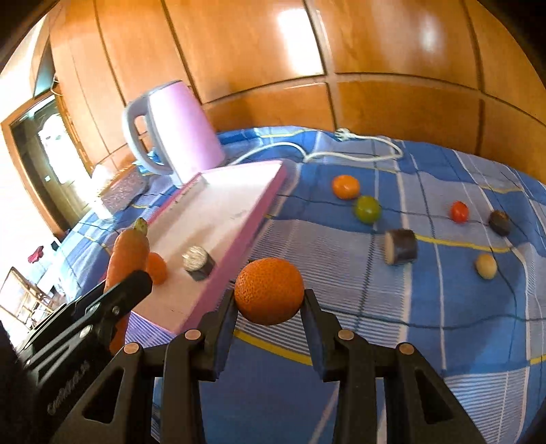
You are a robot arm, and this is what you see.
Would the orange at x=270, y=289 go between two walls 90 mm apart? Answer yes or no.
yes
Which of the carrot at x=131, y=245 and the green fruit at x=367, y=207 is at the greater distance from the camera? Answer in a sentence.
Of the carrot at x=131, y=245 and the green fruit at x=367, y=207, the one farther from the camera is the green fruit.
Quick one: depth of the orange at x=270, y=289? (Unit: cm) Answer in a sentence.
The estimated depth of the orange at x=270, y=289 from the camera is 10.1 cm.
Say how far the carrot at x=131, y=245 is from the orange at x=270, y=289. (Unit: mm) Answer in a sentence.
Measured point to point, the carrot at x=131, y=245 and the orange at x=270, y=289 are 106 mm apart.
